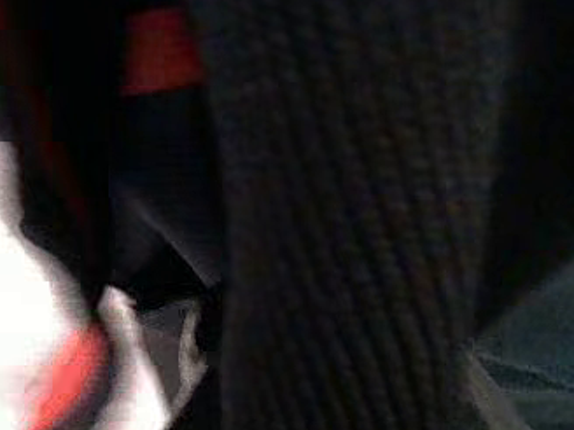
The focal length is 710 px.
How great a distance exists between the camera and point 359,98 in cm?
5.3

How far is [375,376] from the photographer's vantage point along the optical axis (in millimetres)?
51

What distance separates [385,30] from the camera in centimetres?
5.2

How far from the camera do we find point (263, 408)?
0.051 meters

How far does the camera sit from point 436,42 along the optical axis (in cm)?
5.3

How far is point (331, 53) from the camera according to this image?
5.2cm

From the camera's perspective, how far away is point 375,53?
0.052 meters
